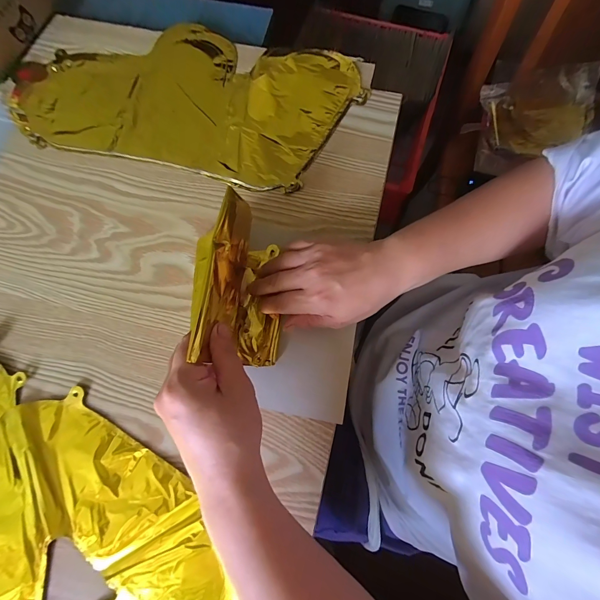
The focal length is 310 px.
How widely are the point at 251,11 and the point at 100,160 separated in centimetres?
33.2

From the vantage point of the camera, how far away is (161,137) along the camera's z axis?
392 mm

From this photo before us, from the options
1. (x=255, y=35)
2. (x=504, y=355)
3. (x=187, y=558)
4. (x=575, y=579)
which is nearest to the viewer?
(x=575, y=579)

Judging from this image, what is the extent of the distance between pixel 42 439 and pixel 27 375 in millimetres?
69

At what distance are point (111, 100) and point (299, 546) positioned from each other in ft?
1.746

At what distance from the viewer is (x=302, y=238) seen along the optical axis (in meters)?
0.352

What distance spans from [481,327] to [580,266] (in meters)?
0.073

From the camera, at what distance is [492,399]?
195mm

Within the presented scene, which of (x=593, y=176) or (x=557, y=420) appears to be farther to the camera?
(x=593, y=176)

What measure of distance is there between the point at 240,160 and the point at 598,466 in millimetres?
396

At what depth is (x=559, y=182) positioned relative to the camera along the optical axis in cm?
26.1

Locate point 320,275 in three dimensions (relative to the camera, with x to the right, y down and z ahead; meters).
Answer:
(0.018, -0.021, 0.269)

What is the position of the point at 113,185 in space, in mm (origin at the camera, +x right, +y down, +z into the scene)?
(-227, -141, 384)

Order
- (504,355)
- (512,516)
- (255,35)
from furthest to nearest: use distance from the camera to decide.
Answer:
(255,35) → (504,355) → (512,516)

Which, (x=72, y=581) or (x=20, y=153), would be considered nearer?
(x=72, y=581)

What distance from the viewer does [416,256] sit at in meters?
0.277

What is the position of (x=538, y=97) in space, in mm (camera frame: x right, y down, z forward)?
(562, -476, 710)

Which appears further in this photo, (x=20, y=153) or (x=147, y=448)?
(x=20, y=153)

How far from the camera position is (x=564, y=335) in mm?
178

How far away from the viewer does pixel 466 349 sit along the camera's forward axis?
0.829 feet

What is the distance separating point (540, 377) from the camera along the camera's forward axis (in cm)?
18.3

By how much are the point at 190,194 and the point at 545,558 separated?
0.424 metres

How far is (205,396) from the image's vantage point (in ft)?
0.709
